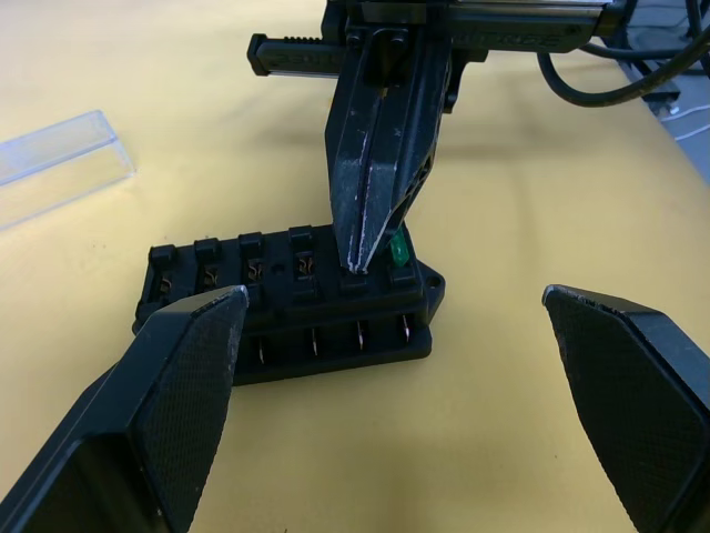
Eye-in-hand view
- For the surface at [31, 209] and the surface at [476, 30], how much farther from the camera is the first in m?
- Just about 0.07 metres.
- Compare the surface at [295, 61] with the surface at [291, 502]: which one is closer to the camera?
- The surface at [291, 502] is closest.
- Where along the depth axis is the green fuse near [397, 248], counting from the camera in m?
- 0.13 metres or so.
